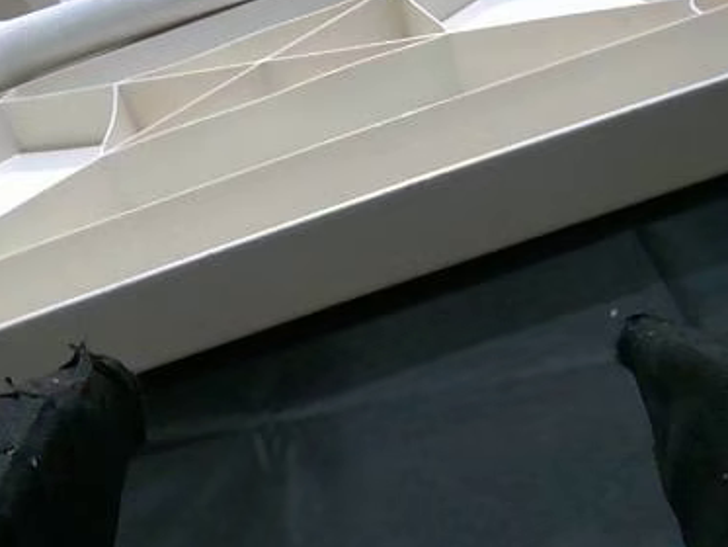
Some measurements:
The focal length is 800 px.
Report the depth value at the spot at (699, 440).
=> roughly 8.6 centimetres
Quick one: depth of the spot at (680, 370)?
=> roughly 9.0 centimetres
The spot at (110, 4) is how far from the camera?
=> roughly 42.8 centimetres
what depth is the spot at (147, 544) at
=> roughly 18.1 centimetres
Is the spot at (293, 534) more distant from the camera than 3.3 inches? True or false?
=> true
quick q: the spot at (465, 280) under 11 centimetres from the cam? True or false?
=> false
